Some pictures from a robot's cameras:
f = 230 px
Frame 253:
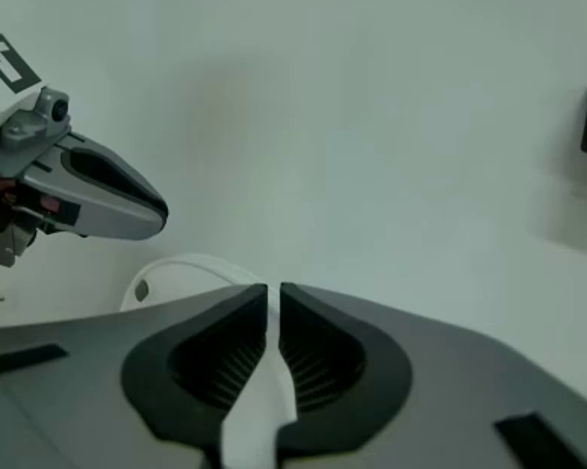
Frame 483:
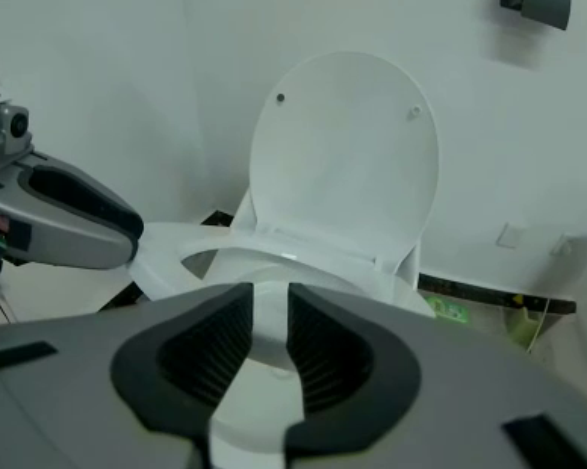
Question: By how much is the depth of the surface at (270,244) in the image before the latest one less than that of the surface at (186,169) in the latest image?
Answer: 55.7 centimeters

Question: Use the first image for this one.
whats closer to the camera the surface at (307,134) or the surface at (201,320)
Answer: the surface at (201,320)

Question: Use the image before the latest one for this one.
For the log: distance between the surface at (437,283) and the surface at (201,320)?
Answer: 34.3 centimeters

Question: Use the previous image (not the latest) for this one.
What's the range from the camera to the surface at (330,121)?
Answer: 29.3 centimeters

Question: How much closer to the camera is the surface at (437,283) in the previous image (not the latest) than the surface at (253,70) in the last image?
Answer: 31.3 centimeters

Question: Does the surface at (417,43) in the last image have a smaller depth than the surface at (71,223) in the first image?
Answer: no

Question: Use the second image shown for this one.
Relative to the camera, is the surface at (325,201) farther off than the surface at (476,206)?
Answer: no

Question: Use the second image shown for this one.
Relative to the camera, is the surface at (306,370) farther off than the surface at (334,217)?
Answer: no

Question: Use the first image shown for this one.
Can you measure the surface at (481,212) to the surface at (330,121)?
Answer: 26.4 centimeters

